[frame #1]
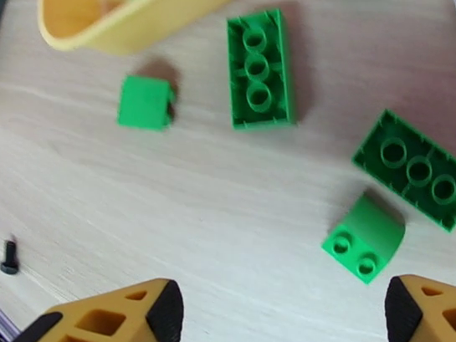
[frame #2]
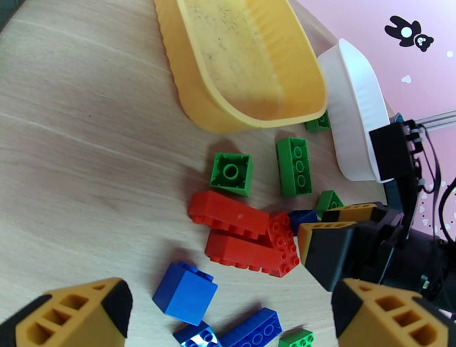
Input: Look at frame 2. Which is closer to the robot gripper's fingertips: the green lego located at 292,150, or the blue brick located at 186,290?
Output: the blue brick
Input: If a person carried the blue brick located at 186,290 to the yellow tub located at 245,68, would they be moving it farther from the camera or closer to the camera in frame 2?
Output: farther
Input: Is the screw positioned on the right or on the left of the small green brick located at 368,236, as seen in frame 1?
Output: left
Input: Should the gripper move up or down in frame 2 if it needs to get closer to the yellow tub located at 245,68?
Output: up
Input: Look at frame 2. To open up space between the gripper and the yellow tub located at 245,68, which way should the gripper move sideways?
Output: left
